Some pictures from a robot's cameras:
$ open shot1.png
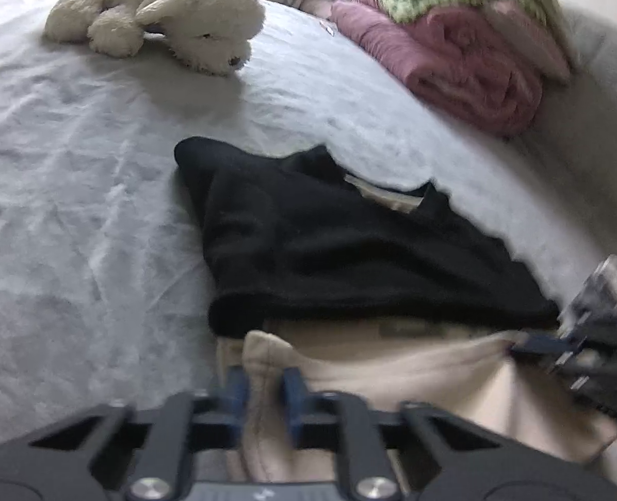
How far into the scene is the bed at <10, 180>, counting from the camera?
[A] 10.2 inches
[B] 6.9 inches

B

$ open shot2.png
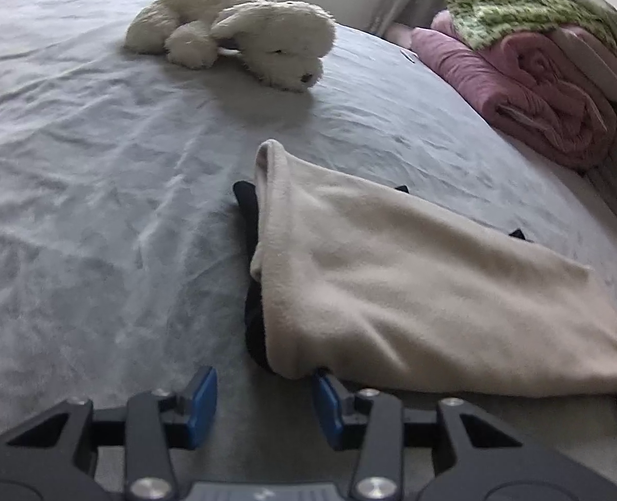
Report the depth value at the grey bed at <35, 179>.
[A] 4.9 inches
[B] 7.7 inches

B

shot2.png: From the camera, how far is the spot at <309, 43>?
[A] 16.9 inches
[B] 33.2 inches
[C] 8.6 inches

A

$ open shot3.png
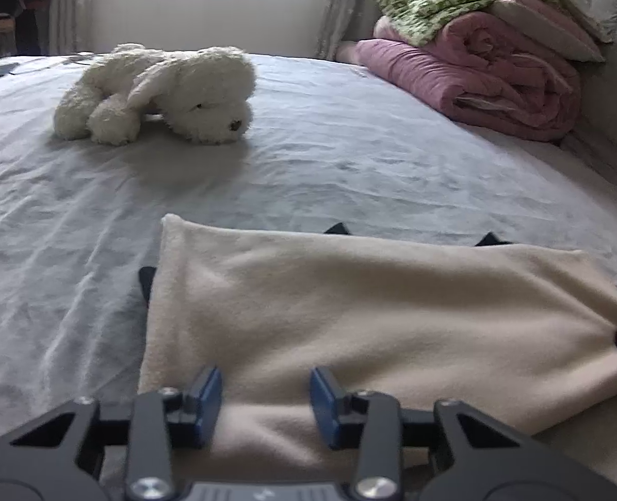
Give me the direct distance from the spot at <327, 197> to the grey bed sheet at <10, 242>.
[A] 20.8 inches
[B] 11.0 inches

B

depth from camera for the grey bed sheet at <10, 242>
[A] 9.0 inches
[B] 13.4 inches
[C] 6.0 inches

A

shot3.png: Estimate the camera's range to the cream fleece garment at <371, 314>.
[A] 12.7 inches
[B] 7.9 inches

B

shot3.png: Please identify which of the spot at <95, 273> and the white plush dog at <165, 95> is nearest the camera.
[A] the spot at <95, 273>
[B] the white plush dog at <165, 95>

A

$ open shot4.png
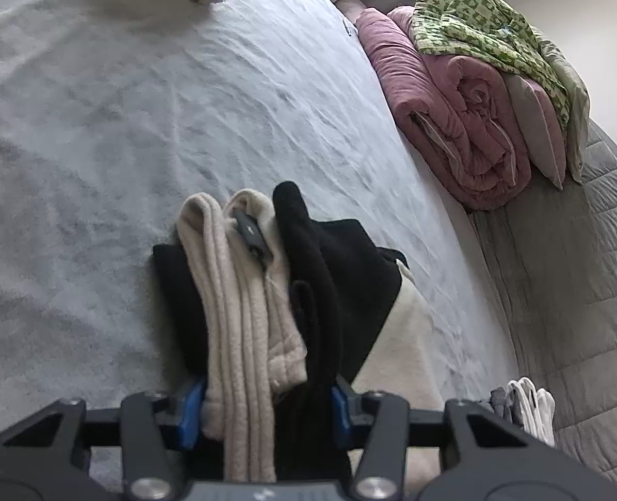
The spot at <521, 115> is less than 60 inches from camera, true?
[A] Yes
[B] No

A

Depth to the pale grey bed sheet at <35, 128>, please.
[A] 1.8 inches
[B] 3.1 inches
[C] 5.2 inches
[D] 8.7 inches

C

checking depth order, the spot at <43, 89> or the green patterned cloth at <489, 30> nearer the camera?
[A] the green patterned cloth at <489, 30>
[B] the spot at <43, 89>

B

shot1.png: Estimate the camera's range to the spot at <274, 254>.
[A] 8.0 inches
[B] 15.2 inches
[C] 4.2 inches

A

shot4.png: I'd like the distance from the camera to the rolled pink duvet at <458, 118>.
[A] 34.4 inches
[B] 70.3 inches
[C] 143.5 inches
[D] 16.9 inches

A

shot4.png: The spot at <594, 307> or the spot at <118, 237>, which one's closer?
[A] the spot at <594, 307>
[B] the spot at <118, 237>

B

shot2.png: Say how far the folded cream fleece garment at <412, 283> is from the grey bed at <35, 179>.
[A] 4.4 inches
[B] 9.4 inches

B

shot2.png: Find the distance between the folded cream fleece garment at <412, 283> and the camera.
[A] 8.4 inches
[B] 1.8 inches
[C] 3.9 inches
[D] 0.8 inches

A

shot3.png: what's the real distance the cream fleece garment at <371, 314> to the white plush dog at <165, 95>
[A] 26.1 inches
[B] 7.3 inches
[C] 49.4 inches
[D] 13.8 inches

D

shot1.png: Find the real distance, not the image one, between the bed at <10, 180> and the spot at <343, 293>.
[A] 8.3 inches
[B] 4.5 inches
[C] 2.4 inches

A

